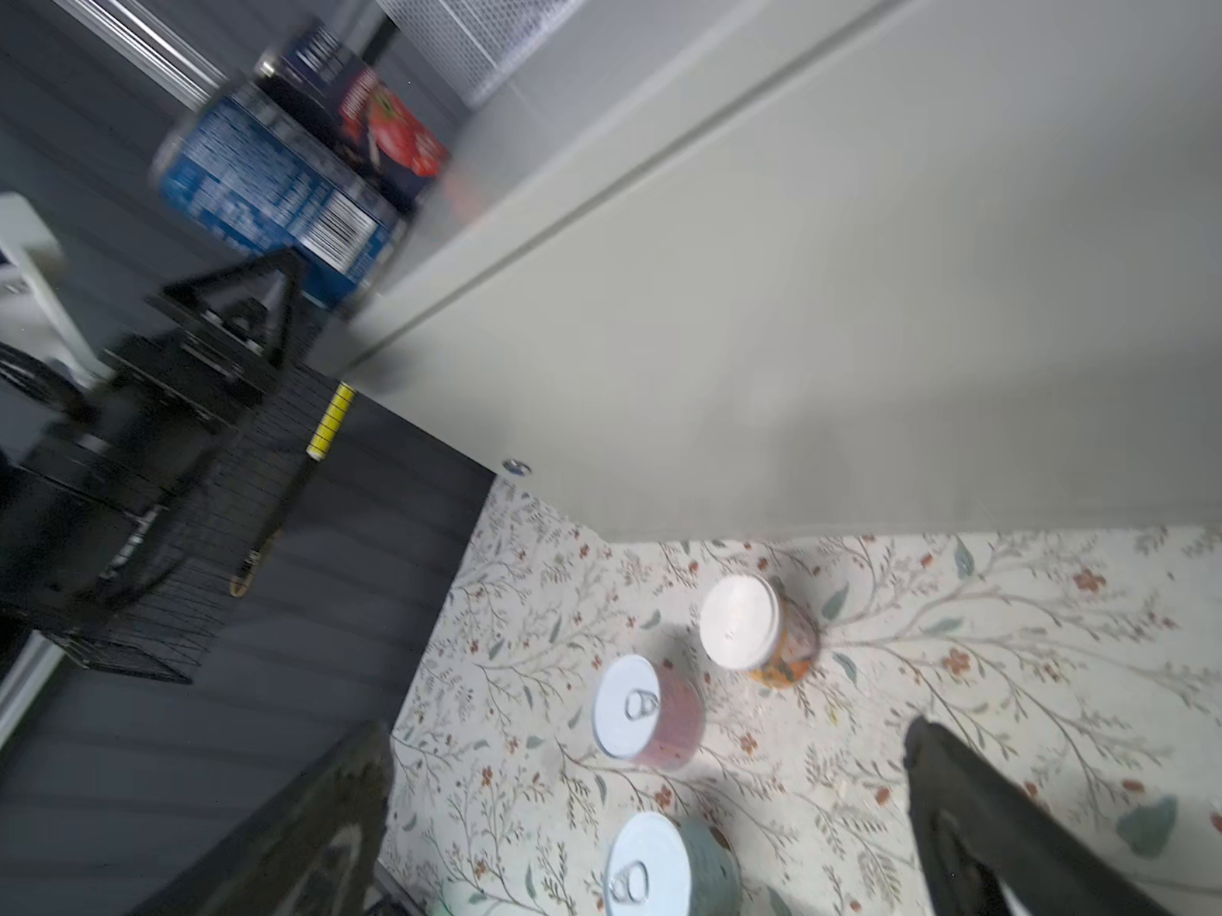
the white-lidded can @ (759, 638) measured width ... 0.062 meters
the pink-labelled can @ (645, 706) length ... 0.095 meters
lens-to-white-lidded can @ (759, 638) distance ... 0.362 meters
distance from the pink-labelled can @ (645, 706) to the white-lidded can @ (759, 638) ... 0.115 meters
